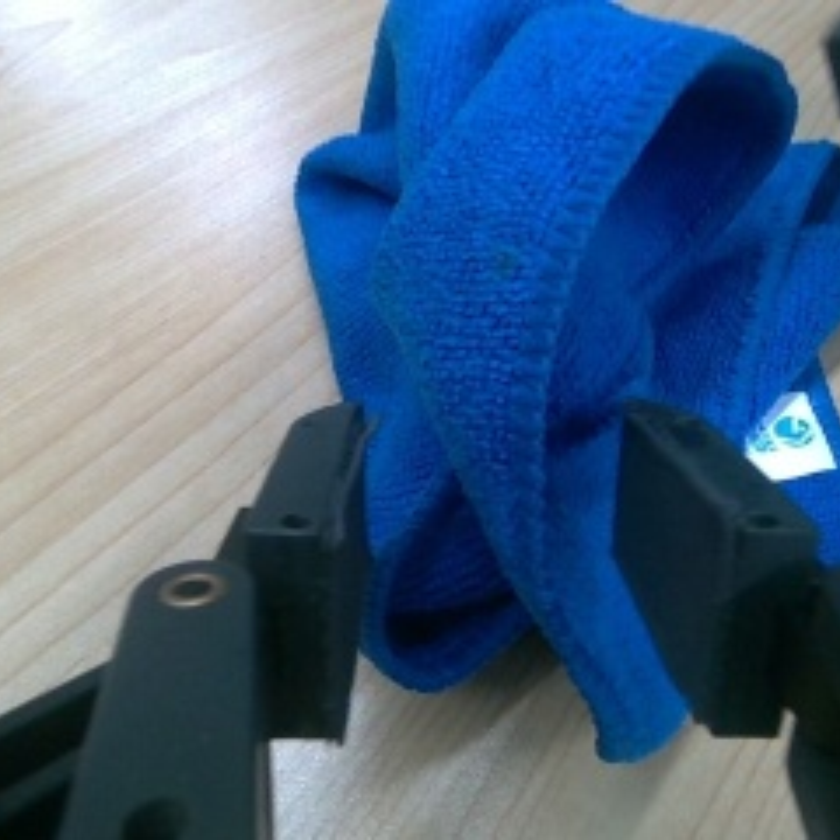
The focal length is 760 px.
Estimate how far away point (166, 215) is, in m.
0.208
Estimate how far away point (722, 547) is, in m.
0.072
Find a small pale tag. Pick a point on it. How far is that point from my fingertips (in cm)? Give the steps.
Where the fingertips would meet: pixel (478, 470), depth ≈ 11.4 cm
Small pale tag: pixel (785, 446), depth ≈ 16.0 cm
Ahead = object depth − fingertip depth = 16.0 − 11.4 = 4.6 cm
Right of the fingertips ≈ 6.9 cm
Down from the fingertips ≈ -0.2 cm
Total distance = √(ahead² + right² + down²) = √(4.6² + 6.9² + (-0.2)²) = 8.3 cm
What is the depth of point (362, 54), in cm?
25.2
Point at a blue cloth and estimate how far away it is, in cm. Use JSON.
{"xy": [705, 218], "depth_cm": 14.0}
